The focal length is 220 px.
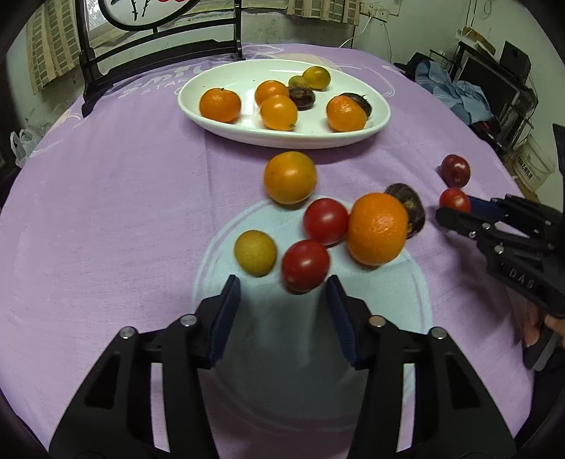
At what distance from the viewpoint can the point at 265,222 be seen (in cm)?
15.0

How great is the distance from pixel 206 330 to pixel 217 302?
0.018 metres

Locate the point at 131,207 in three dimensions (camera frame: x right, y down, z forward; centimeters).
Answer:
(-12.3, -1.4, 14.7)

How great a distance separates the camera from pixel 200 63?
341 mm

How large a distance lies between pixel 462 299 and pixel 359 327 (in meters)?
0.127

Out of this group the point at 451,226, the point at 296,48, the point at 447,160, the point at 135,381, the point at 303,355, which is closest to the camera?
the point at 135,381

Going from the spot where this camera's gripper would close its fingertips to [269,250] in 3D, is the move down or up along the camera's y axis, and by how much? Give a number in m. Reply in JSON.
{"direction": "up", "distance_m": 0.020}

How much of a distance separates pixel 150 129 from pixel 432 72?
49.00 inches

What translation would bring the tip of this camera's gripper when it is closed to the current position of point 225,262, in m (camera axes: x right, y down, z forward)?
(-0.036, -0.011, 0.002)

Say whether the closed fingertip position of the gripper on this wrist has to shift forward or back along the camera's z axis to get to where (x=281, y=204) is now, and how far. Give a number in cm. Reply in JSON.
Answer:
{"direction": "forward", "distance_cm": 2.9}

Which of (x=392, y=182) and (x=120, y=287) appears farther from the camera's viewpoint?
(x=392, y=182)

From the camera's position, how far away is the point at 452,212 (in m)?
0.132

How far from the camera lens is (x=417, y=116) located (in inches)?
10.72

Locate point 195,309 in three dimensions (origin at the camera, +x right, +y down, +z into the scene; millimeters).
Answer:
(-52, 51, 114)

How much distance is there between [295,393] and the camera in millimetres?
91

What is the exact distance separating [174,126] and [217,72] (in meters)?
0.126

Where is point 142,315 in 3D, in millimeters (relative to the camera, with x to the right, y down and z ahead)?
(-87, 57, 106)

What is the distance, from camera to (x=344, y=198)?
0.168m

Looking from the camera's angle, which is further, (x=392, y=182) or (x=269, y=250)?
(x=392, y=182)

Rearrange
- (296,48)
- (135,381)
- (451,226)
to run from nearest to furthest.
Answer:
(135,381)
(451,226)
(296,48)

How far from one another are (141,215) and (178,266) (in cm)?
5.7

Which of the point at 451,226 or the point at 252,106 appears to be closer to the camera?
the point at 451,226

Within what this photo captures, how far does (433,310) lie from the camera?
0.394 ft

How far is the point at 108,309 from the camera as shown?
4.03 inches

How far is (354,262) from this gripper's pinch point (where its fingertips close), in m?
0.050

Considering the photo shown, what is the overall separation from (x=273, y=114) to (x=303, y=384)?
0.207 m

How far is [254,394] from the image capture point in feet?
0.294
